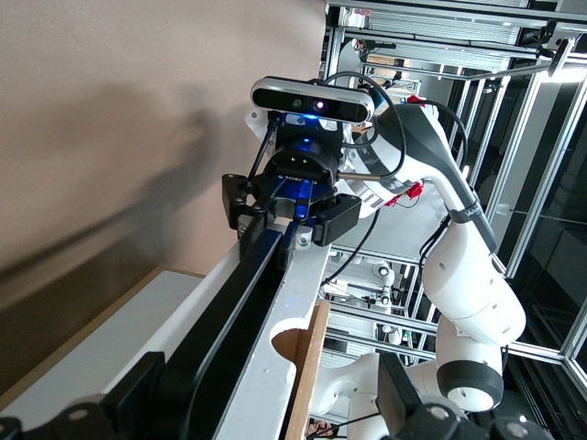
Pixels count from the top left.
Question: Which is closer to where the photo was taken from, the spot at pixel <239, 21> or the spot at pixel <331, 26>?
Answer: spot at pixel <239, 21>

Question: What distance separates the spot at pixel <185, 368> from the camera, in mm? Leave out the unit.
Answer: 141

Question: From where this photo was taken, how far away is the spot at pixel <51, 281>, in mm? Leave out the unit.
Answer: 272

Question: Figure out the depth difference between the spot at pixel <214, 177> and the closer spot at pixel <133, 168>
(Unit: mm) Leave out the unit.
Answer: 195

